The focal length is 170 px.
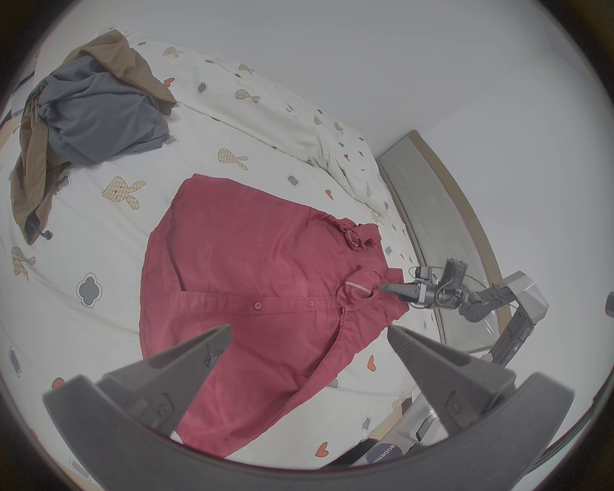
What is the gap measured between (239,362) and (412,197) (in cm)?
123.0

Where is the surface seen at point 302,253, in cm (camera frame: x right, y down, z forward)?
(-0.9, 1.6, 36.4)

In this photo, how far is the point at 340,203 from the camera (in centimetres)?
57.2

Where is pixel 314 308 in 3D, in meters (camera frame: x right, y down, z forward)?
(0.016, 0.122, 0.314)

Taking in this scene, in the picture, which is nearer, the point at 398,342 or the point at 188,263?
the point at 398,342

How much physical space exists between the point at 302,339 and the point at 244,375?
0.379ft

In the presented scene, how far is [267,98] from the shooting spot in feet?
1.476

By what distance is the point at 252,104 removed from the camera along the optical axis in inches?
15.92

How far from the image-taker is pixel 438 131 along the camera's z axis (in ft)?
3.092

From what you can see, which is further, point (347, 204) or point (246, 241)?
point (347, 204)

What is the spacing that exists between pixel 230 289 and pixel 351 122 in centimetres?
119.7

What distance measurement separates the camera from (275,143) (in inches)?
18.91

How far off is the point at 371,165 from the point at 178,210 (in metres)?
0.882

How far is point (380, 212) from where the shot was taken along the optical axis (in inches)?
28.44

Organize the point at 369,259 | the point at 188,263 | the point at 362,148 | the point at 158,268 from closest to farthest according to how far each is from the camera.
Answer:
the point at 158,268, the point at 188,263, the point at 369,259, the point at 362,148

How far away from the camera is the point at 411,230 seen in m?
0.961

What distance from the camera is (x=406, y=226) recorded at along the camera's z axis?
3.244 ft

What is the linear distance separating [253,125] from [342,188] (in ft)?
1.284

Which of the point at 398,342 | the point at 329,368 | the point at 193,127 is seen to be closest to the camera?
the point at 398,342

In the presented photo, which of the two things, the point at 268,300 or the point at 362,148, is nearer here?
the point at 268,300

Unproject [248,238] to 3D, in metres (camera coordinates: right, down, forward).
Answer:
(-0.107, -0.015, 0.294)

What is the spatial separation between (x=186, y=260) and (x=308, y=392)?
0.276m

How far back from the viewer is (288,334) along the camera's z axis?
0.851 ft
